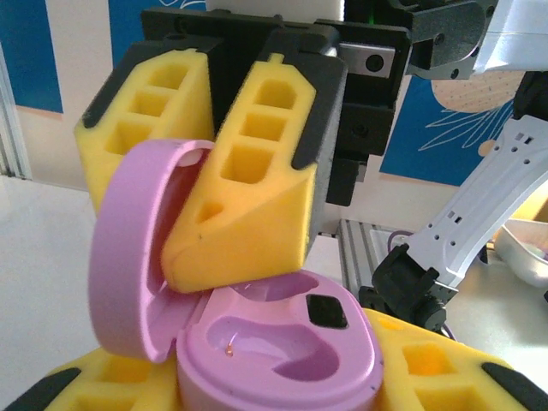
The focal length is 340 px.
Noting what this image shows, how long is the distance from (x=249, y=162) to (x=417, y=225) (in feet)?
2.425

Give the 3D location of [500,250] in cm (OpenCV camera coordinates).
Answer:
(47.2, 9.8, 69.8)

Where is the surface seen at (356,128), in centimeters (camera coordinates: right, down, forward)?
(2.9, -2.7, 12.1)

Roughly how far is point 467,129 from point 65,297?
722mm

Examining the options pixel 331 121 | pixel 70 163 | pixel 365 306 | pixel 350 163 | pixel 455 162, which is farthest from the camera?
pixel 70 163

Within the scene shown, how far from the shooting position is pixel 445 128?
63.1cm

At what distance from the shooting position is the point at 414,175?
68.4 cm

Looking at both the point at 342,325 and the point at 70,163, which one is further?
the point at 70,163

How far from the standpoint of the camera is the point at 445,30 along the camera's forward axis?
17.5 centimetres

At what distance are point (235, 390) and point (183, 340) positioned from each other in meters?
0.017

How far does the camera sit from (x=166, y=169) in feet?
0.190

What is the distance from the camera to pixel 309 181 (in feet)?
0.235

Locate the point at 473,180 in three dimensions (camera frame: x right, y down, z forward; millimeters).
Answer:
(221, -26, 372)

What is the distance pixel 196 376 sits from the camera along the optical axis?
60mm

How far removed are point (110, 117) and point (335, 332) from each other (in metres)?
0.076

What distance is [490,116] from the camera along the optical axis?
613mm

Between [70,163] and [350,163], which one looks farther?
[70,163]

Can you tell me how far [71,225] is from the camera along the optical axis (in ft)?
1.919

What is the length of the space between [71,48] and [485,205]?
2.351 feet

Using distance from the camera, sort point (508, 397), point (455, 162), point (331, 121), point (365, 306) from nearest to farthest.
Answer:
point (508, 397) → point (331, 121) → point (365, 306) → point (455, 162)

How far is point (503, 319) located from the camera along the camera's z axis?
55.6 cm

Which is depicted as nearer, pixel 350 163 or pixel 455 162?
pixel 350 163
